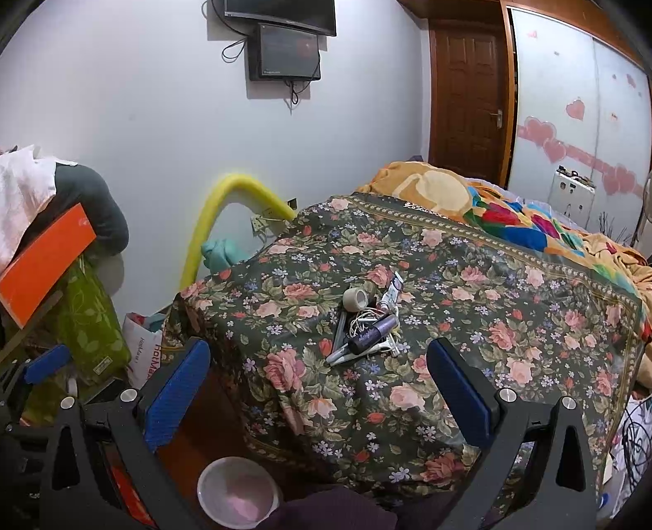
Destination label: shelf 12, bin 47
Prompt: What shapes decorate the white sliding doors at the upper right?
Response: Pink hearts

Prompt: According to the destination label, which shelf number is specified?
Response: Shelf 12

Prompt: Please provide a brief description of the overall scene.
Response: The photograph shows an indoor room in which a dark floral cloth covers a large surface, with a small group of items resting on it. Black gripper jaws with blue pads extend into the foreground. A brown door, a decorated white wardrobe and a wall-mounted screen are visible in the background.

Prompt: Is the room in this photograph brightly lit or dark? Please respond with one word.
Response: Bright

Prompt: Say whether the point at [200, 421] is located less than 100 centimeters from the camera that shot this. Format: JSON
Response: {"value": true}

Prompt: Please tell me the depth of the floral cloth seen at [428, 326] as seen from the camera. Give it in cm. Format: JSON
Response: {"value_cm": 39.3}

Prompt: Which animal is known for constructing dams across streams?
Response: The beaver is known for constructing dams across streams.

